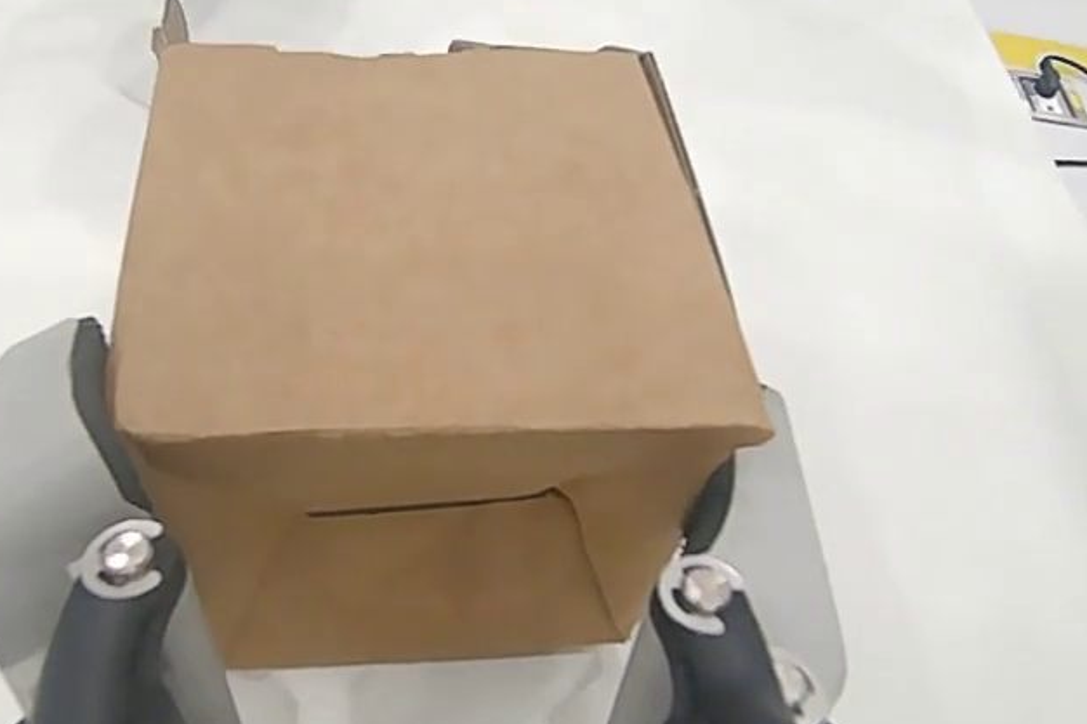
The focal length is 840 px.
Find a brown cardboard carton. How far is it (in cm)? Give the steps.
Location: (433, 375)
Edge pixels: (115, 321), (760, 397)
Size in pixels = sqrt((760 - 115)**2 + (397 - 321)**2) = 649 px
Actual size ~ 8.0 cm
Depth = focal length * actual size / size in pixels = 840 * 8.0 / 649 = 10.4 cm
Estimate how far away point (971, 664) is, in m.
0.175
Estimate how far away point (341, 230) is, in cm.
11.3
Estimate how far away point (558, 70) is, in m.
0.133
